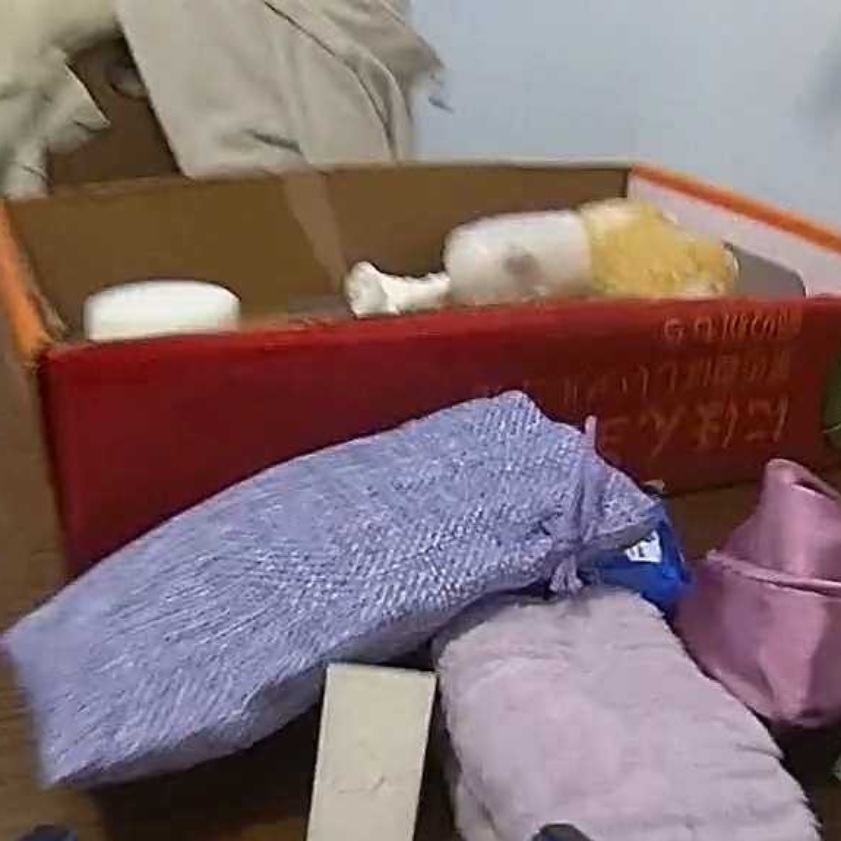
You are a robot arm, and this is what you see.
Which one, the lilac fuzzy roll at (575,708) or the purple knit pouch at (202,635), is not the rightmost of the two?

the purple knit pouch

If the lilac fuzzy roll were slid straight toward the purple knit pouch, would it move left or right across the image?

left

